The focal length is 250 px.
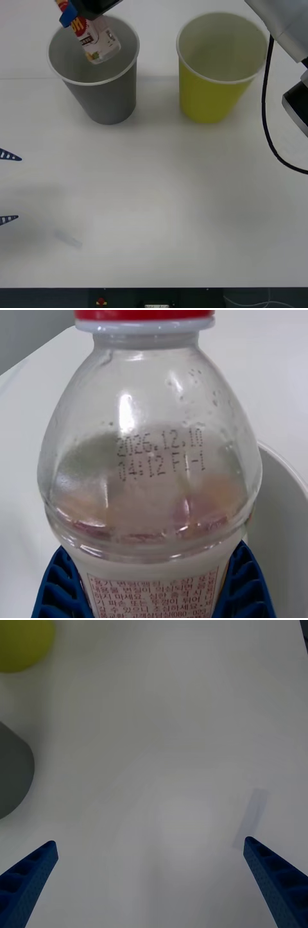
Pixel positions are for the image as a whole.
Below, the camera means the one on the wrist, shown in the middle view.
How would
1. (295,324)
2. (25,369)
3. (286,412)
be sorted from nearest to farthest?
(286,412)
(295,324)
(25,369)

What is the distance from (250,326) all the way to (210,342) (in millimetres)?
96

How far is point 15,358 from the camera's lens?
2.373 feet

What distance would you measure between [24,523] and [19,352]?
52.6 cm

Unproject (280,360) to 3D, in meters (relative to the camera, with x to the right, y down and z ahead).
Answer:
(0.261, -0.214, 0.510)

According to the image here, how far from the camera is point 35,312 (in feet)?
2.364

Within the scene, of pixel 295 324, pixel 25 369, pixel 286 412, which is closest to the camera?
pixel 286 412

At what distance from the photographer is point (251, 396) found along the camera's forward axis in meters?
0.498

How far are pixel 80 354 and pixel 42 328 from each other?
0.722 ft

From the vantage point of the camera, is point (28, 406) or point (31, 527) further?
point (28, 406)

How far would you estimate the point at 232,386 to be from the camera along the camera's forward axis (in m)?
0.516

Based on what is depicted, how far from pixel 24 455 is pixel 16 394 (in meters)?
0.177

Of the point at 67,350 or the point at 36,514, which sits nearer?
the point at 36,514

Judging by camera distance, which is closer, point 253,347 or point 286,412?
point 286,412

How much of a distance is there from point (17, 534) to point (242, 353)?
0.595 m

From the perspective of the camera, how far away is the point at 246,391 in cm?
50.5

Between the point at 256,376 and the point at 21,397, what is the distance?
1.782 feet

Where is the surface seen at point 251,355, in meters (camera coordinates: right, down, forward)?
(0.211, -0.233, 0.532)

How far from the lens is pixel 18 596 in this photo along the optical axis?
0.443 meters

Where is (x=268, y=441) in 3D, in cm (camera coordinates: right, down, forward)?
(20.7, -4.2, 45.8)

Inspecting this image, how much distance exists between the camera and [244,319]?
1.886 feet

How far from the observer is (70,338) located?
0.668 metres

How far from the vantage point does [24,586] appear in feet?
1.469
